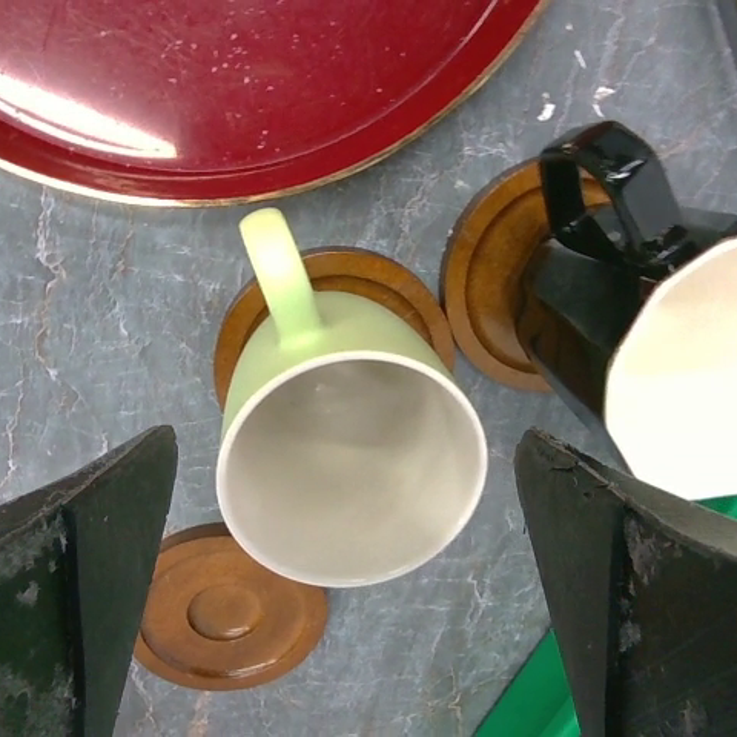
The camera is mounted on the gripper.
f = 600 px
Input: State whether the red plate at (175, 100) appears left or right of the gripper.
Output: Left
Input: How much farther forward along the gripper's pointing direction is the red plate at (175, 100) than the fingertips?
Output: Roughly 143 mm
